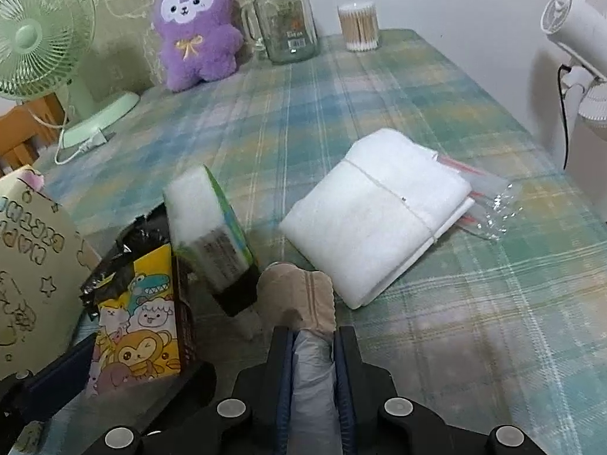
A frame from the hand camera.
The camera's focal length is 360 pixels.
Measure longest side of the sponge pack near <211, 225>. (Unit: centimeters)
about 6.6 centimeters

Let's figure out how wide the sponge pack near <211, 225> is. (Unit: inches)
about 1.0 inches

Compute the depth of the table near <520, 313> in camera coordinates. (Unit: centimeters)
about 15.0 centimeters

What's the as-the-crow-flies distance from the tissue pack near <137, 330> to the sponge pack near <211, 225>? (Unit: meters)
about 0.055 meters

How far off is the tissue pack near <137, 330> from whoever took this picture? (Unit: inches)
about 5.3 inches

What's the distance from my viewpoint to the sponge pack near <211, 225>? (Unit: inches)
about 5.1 inches

